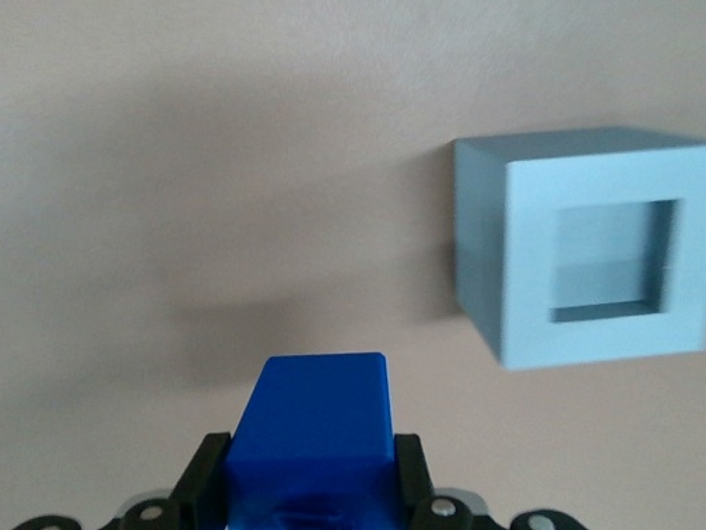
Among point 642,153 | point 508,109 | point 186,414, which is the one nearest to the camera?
point 642,153

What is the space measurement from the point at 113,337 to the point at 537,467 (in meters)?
0.278

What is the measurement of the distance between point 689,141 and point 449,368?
17.3 cm

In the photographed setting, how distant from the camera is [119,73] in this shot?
0.257 meters

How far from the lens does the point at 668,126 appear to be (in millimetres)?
286

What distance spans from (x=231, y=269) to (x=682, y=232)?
0.711ft

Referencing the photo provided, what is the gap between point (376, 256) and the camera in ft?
0.978

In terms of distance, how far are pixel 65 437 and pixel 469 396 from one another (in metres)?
0.246

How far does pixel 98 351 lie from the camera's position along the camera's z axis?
1.002 ft

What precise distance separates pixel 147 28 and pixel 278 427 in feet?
0.659

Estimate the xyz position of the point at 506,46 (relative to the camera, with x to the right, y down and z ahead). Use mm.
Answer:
(76, -108, 266)

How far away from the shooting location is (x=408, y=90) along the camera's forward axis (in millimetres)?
270

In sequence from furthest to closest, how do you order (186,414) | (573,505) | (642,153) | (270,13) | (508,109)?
1. (573,505)
2. (186,414)
3. (508,109)
4. (270,13)
5. (642,153)

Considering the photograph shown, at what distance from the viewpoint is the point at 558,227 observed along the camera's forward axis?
22.5 centimetres

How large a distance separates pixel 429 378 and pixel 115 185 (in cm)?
20.7

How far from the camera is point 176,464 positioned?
33.4 centimetres

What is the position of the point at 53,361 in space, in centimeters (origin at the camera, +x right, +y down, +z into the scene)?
(-17.1, 5.5, 30.5)

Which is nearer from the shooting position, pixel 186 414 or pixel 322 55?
pixel 322 55

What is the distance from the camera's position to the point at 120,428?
0.323 meters

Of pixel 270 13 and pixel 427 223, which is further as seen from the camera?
pixel 427 223

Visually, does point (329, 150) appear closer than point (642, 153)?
No

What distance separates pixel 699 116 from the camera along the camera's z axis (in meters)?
0.285

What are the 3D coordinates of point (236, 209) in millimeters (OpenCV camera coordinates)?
(-61, -30, 284)
